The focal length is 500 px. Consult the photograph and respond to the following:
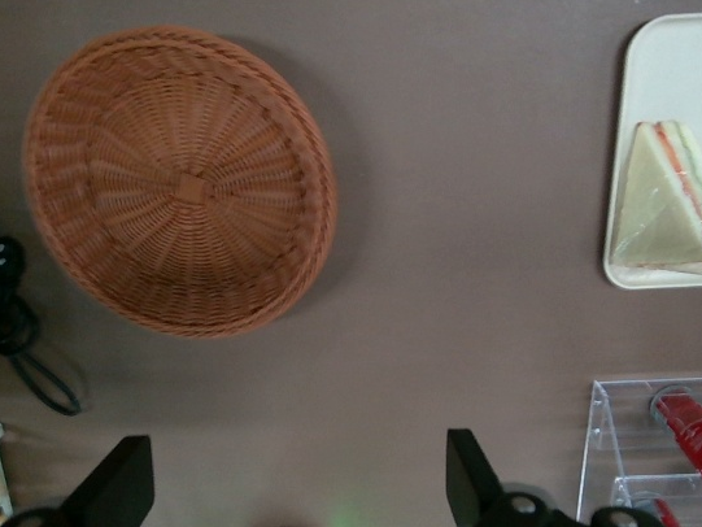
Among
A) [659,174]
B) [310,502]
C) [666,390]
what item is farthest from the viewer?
[310,502]

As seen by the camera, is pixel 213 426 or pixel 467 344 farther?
pixel 213 426

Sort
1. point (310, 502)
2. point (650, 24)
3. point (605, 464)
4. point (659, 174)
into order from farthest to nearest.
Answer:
point (310, 502) > point (605, 464) > point (659, 174) > point (650, 24)

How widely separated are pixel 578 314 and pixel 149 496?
512 mm

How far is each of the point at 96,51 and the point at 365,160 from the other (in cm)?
25.3

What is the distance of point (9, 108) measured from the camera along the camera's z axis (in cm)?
51.2

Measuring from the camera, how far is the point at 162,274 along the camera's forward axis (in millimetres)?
550

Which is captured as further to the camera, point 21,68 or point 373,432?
point 373,432

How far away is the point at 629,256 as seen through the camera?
1.678 ft

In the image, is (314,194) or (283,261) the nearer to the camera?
(314,194)

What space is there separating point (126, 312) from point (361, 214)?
261mm

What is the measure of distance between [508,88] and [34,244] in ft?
1.723

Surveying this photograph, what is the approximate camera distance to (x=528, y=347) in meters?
0.568

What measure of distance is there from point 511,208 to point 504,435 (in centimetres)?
28.8

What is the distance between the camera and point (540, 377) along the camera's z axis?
0.580m

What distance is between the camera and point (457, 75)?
0.471 metres

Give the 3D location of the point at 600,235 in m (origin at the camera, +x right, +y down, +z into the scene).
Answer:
(0.262, -0.029, 0.516)

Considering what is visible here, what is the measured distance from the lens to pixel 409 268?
1.782ft

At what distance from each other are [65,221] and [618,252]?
56.4 centimetres

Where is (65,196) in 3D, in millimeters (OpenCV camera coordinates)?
(-281, -66, 505)

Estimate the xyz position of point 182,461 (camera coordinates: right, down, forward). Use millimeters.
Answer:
(-218, 257, 660)

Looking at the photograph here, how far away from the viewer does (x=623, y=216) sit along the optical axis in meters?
0.503

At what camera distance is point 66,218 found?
1.667ft
